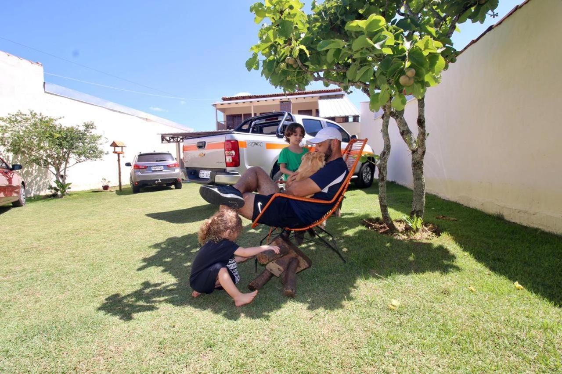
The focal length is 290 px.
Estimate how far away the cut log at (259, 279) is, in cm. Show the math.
Endpoints: (250, 290), (270, 271)
Physical span ≈ 24.2 cm
Span in pixels = sqrt((270 - 250)^2 + (290 - 271)^2) = 28 px
Depth = focal length * physical span / span in pixels = 290 * 24.2 / 28 = 250.6 cm
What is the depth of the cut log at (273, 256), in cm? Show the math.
Endpoints: (261, 264), (287, 238)
Physical span ≈ 35.7 cm
Span in pixels = sqrt((287 - 261)^2 + (264 - 238)^2) = 37 px
Depth = focal length * physical span / span in pixels = 290 * 35.7 / 37 = 279.8 cm
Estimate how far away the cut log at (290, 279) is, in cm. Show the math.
Endpoints: (292, 257), (288, 296)
Physical span ≈ 35.5 cm
Span in pixels = sqrt((292 - 288)^2 + (296 - 257)^2) = 39 px
Depth = focal length * physical span / span in pixels = 290 * 35.5 / 39 = 264.0 cm
